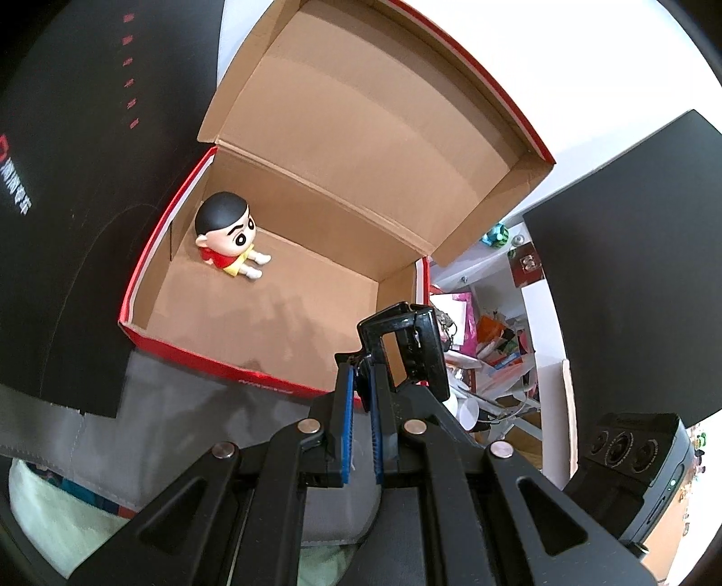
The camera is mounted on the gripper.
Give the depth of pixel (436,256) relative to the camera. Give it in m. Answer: 0.372 metres
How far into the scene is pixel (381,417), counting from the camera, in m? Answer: 0.084 metres
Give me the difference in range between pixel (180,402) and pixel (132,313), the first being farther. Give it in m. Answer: 0.068 metres
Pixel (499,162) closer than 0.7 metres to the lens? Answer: Yep
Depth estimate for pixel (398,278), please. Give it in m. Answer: 0.419 metres
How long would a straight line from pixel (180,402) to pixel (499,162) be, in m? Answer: 0.457 metres
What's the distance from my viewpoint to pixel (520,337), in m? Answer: 0.615 metres
